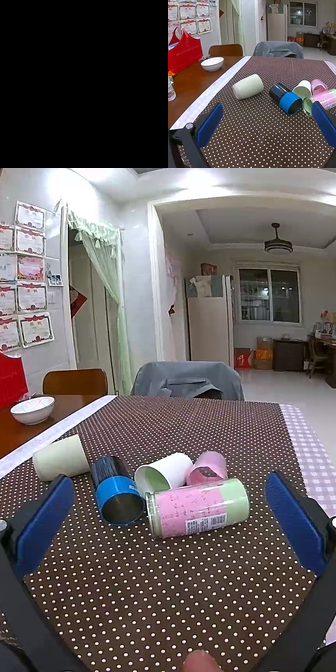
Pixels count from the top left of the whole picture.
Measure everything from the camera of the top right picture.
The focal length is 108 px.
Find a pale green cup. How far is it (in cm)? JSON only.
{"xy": [247, 86], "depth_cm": 37.9}
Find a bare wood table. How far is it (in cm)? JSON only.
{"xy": [193, 81], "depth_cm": 51.9}
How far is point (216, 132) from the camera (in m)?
0.251
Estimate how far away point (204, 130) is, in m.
0.066
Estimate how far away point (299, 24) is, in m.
4.463
